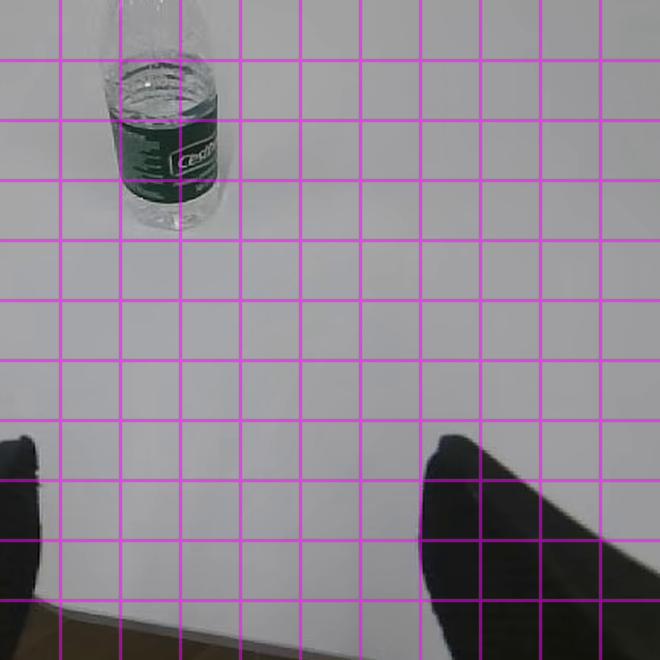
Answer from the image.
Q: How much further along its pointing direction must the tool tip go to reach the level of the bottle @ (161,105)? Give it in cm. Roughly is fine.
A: Approximately 30 cm
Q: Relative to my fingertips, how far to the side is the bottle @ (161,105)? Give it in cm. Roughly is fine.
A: 3 cm left
